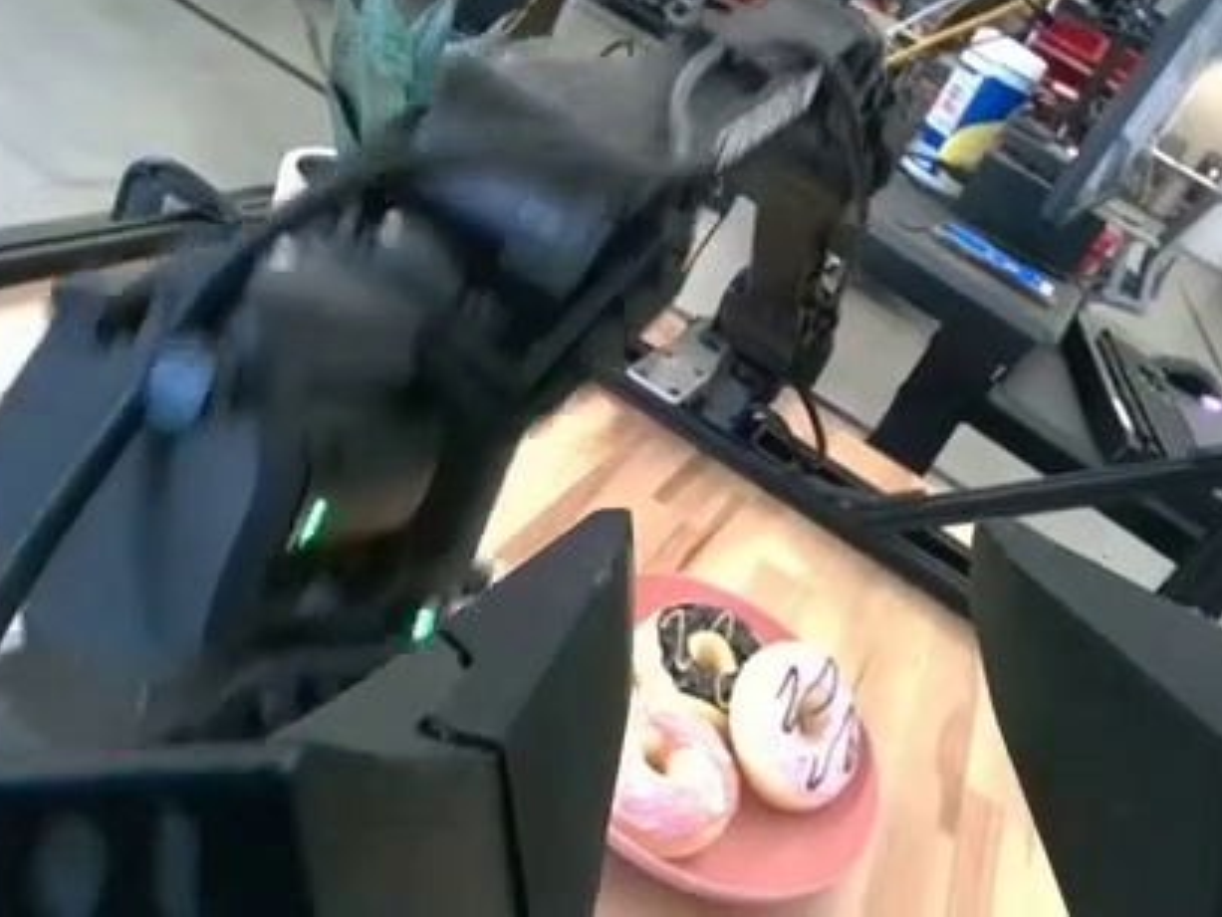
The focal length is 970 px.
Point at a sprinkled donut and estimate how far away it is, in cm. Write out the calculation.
Position in the image: (790, 718)
Endpoints: (794, 643), (794, 810)
Apparent span = 810 - 643 = 167 px
True span ≈ 8.1 cm
Distance = focal length * true span / apparent span = 970 * 8.1 / 167 = 47.0 cm
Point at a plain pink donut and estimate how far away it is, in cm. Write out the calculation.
Position in the image: (676, 799)
Endpoints: (664, 855), (693, 711)
Apparent span = sqrt((693 - 664)^2 + (855 - 711)^2) = 147 px
True span ≈ 6.9 cm
Distance = focal length * true span / apparent span = 970 * 6.9 / 147 = 45.5 cm
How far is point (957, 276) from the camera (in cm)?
102.5
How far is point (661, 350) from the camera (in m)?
0.779
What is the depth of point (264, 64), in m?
3.362
